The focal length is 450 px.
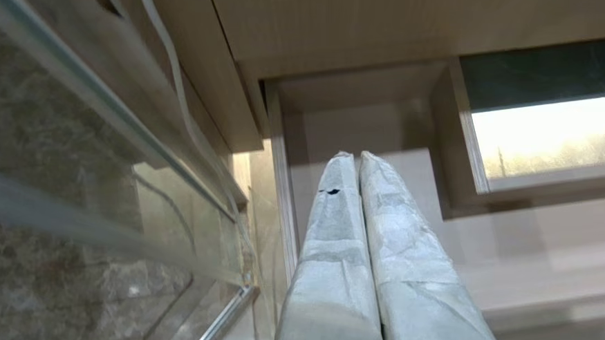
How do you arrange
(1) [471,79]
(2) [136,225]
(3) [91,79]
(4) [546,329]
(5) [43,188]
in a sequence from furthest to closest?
(1) [471,79]
(4) [546,329]
(2) [136,225]
(3) [91,79]
(5) [43,188]

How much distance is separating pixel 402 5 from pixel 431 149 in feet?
1.06

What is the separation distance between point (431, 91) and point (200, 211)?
41.1cm

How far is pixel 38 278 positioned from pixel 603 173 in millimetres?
1015

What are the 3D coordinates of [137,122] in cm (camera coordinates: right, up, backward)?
(-15.8, 4.4, -43.3)

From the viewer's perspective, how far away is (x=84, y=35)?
0.35 metres

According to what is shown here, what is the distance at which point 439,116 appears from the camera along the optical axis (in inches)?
27.76

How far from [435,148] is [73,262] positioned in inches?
29.24

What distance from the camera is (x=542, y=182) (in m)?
0.59

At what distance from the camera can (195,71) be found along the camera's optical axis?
525 millimetres

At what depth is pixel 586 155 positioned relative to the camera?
0.75m

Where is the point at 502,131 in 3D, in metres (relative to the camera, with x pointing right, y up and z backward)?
(0.344, 0.065, -0.770)

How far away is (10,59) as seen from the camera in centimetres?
26.3

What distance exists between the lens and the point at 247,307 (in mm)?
906

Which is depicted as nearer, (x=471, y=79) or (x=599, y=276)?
(x=599, y=276)

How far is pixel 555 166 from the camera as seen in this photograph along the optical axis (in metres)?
0.74

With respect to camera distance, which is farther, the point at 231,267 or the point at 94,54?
the point at 231,267

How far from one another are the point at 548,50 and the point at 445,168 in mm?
326

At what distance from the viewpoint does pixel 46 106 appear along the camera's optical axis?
0.962ft

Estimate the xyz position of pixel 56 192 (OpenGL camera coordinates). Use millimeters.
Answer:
(-157, -15, -286)

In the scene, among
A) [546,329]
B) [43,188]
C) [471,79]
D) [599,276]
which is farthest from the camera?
[471,79]

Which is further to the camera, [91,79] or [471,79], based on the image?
[471,79]

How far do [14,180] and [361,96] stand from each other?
1.776 ft
